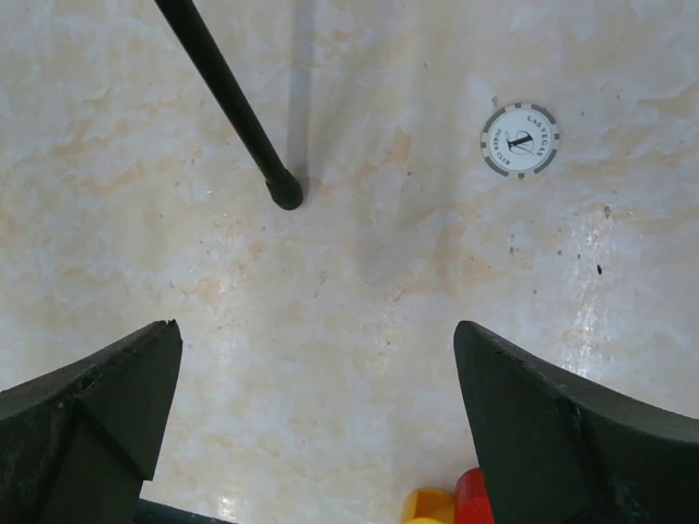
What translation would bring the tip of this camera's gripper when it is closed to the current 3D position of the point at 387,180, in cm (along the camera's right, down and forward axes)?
(3.4, -7.0, 13.7)

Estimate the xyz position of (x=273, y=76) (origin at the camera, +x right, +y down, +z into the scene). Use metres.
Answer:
(-0.048, -0.116, 0.293)

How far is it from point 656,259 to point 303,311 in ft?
0.669

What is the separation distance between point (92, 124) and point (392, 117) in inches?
8.52

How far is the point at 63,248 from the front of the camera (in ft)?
1.148

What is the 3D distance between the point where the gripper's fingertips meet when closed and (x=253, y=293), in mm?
176

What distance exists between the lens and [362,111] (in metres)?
0.284

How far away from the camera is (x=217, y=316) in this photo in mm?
326

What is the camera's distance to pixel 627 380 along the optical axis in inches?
10.59

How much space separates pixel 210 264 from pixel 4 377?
228mm

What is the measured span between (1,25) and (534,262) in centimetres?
41.0

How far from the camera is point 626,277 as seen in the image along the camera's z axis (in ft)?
0.860

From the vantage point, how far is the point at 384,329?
0.298 m

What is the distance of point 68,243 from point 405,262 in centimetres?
25.6

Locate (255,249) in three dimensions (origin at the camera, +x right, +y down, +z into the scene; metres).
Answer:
(-0.063, -0.008, 0.312)

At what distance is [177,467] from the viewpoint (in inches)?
13.87

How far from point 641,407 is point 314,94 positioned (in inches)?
9.92

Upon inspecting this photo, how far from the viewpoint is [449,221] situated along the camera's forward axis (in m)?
0.280

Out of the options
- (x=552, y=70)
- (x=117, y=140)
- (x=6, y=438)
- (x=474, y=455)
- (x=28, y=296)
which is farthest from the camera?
(x=28, y=296)

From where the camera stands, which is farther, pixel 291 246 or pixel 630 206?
pixel 291 246

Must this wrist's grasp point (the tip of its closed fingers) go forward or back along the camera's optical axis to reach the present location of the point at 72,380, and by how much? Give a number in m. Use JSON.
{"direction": "back", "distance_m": 0.059}

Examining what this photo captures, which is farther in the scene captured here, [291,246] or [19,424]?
[291,246]

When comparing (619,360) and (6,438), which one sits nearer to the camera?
(6,438)

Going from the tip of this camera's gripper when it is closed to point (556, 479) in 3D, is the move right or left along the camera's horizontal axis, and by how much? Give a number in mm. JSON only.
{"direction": "right", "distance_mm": 48}

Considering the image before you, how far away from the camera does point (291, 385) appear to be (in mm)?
320

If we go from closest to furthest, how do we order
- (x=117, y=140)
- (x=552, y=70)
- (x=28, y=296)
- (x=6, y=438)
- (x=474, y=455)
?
(x=6, y=438) < (x=552, y=70) < (x=474, y=455) < (x=117, y=140) < (x=28, y=296)

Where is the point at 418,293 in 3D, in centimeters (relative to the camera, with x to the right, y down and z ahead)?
(4.2, 1.9, 29.0)
